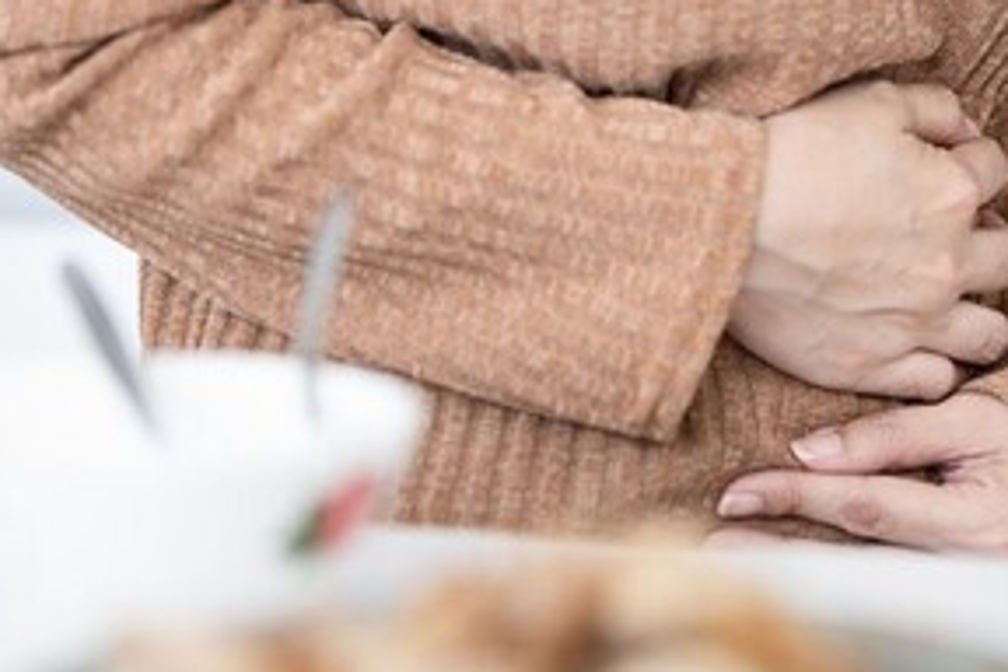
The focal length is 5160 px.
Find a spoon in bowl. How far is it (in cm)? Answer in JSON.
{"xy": [320, 292], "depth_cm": 158.1}
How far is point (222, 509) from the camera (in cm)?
145.1
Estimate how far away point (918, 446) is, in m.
1.941
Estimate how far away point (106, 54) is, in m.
1.821
